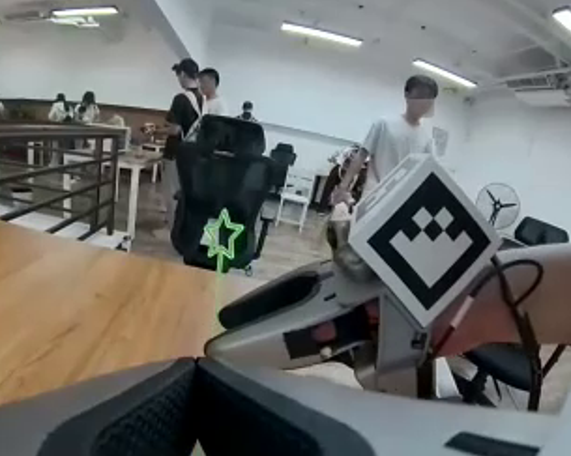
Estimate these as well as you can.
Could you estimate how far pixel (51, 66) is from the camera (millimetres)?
3579 millimetres
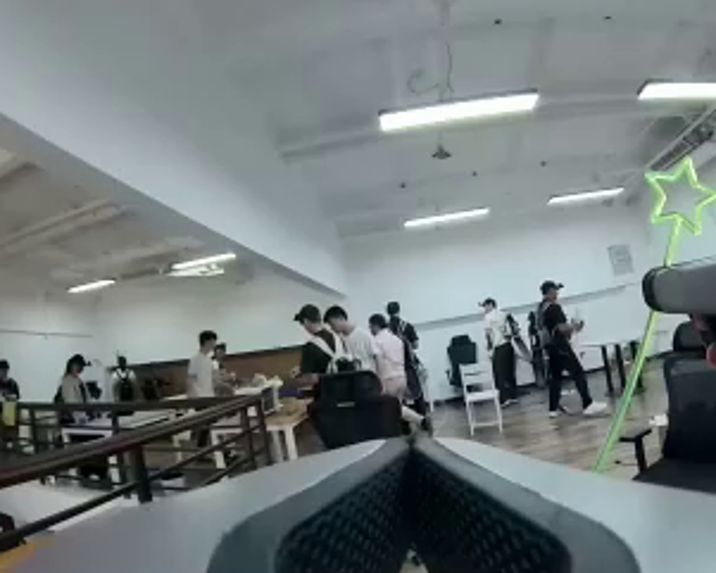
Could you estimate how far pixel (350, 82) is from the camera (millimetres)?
2840 millimetres
